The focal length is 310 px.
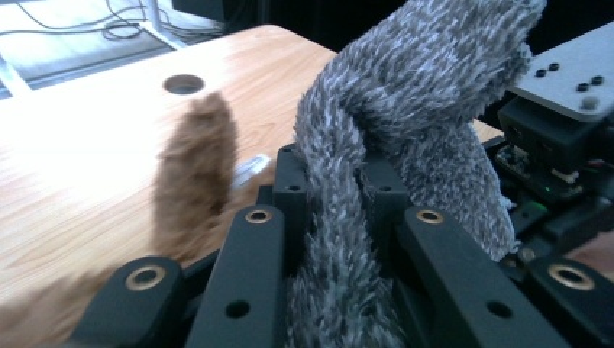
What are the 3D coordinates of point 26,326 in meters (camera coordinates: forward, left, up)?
(0.188, 0.168, -0.093)

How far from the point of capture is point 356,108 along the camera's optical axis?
97 millimetres

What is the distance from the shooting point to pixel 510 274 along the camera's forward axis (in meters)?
0.064

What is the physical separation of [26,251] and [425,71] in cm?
27.9

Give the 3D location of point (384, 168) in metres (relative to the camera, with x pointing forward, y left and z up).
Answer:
(0.094, -0.024, 0.001)

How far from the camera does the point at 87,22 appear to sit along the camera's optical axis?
1.778 meters

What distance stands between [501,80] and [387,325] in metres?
0.090

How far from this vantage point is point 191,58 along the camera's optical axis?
1.473 ft

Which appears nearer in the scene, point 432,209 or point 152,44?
point 432,209

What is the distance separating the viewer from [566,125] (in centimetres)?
16.4

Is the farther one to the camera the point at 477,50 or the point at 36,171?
the point at 36,171

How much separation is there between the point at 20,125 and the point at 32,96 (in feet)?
0.180

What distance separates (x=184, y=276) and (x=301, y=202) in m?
0.033

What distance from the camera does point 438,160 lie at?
12.1cm

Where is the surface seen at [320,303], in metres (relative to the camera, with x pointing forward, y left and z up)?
(0.078, -0.004, -0.033)

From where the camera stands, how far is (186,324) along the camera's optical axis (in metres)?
0.060

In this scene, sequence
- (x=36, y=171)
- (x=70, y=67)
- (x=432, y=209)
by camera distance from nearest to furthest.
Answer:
(x=432, y=209)
(x=36, y=171)
(x=70, y=67)

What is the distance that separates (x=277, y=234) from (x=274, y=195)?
16 millimetres

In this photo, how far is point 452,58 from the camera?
9.9 centimetres

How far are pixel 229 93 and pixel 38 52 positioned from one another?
172.5 centimetres

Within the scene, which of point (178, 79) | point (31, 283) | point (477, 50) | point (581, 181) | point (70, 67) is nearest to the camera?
point (477, 50)

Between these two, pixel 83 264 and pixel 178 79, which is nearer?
pixel 83 264

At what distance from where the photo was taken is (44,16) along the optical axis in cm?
174.3
